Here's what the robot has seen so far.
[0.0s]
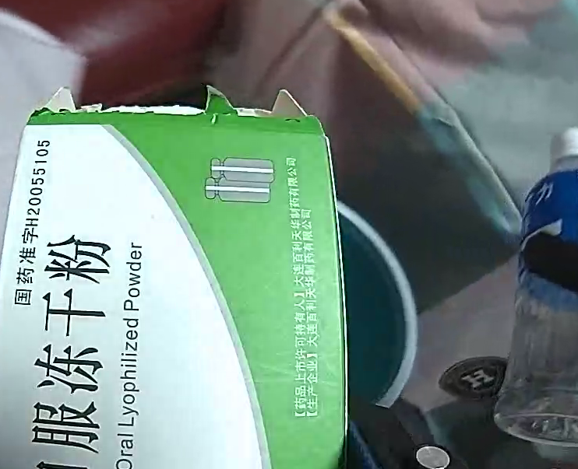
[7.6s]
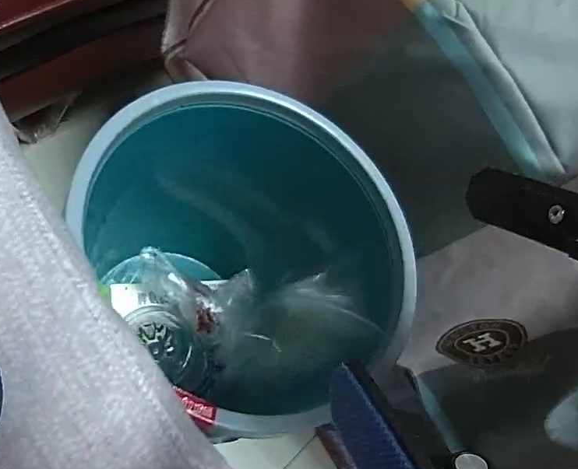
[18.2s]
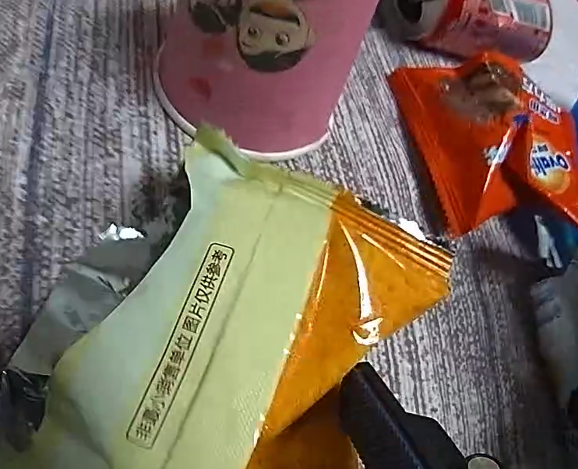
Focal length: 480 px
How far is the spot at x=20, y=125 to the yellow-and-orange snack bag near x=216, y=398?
4.4 inches.

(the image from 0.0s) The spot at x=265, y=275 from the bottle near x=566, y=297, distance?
5.9 inches.

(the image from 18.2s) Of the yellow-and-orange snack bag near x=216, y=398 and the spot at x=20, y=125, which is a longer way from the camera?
The spot at x=20, y=125.

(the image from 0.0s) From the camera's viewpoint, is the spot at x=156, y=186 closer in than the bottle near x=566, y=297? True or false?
True.

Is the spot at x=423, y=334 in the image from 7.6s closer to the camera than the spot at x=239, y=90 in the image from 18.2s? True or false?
False.

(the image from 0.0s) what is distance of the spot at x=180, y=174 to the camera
3.9 inches.

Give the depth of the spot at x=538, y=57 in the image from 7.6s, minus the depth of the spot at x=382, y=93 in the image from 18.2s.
3.1 inches.

